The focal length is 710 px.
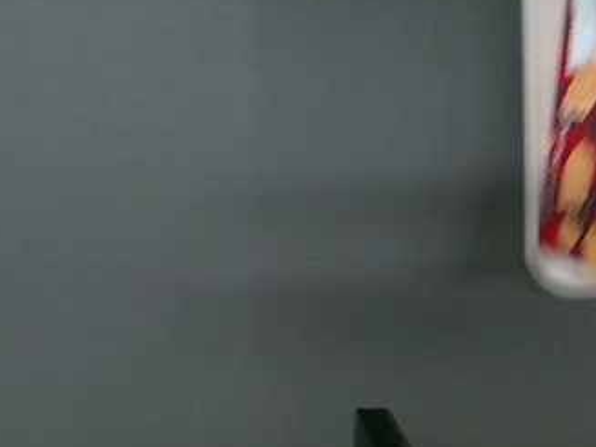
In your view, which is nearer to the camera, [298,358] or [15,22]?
[15,22]

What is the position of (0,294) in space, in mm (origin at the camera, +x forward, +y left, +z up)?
(498, 219, -53)

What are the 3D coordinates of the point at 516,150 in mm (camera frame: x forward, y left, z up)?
(500, -145, 50)

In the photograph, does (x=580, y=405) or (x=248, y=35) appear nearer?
(x=248, y=35)

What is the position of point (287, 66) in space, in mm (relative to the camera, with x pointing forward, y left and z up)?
(477, 8, 106)

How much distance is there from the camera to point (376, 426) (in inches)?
5.55

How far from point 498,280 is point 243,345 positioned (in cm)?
18.5

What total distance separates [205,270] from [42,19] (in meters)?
0.209

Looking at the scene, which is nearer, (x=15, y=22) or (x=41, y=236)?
(x=15, y=22)

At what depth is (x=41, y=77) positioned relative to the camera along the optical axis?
0.467 metres

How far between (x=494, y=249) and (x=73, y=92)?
311mm

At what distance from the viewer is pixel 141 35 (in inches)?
18.33

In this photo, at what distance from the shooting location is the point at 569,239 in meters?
0.482

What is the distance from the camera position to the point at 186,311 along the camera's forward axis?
510 millimetres

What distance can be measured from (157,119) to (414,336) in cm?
23.8

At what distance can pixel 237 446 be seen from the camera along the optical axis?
535 millimetres

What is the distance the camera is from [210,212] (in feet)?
1.624

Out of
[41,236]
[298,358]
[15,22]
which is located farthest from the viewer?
[298,358]

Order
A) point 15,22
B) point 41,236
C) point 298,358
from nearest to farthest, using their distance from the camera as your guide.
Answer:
1. point 15,22
2. point 41,236
3. point 298,358

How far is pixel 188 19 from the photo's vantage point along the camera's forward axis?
1.528ft

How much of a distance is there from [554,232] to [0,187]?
380mm

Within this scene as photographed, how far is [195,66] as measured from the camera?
473mm

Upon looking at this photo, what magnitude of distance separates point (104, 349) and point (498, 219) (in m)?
0.294
